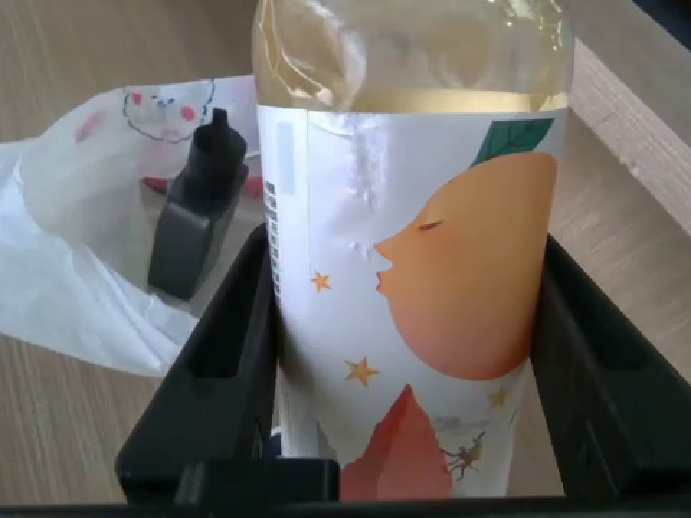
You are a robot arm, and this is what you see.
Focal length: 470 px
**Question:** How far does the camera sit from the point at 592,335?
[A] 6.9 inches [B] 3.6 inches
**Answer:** [B]

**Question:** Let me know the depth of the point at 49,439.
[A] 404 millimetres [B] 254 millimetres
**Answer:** [B]

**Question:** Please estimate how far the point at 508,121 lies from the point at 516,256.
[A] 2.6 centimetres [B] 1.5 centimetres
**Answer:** [A]

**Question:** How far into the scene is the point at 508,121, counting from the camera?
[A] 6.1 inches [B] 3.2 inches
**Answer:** [B]

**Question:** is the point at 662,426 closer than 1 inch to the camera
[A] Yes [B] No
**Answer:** [B]

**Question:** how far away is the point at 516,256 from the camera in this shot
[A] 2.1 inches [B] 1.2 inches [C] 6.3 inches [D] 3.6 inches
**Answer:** [D]

